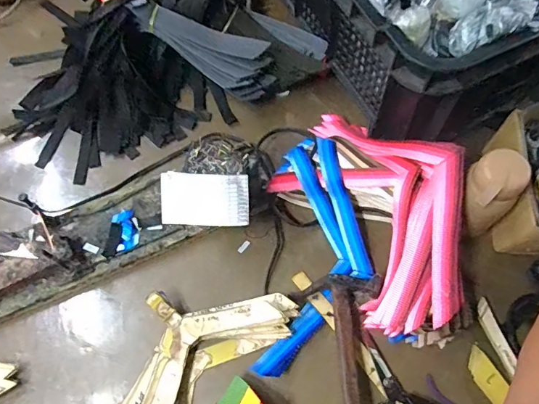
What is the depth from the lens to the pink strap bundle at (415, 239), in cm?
53.1
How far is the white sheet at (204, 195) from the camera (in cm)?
49.0
